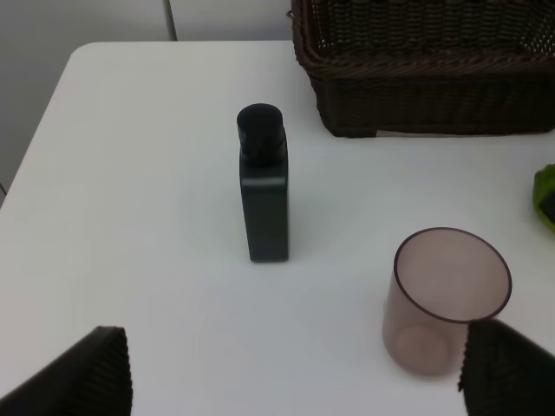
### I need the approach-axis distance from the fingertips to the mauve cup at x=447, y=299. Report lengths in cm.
Approximately 20.8 cm.

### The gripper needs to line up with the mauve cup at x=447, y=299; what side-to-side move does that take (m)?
0.111 m right.

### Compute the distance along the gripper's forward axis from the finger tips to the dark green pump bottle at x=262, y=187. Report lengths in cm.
Approximately 22.9 cm.

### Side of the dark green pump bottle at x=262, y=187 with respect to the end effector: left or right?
Left.

